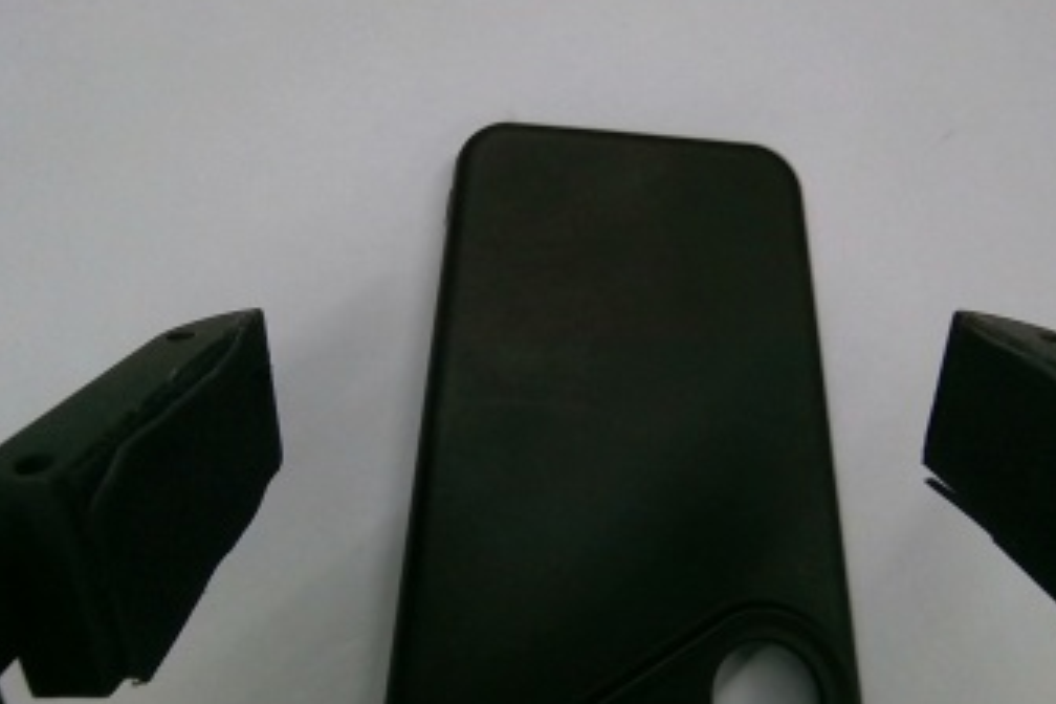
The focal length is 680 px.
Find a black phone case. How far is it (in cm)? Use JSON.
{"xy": [627, 532], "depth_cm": 12.1}
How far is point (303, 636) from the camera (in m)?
0.119
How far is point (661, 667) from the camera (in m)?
0.112
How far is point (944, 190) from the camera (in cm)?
16.9
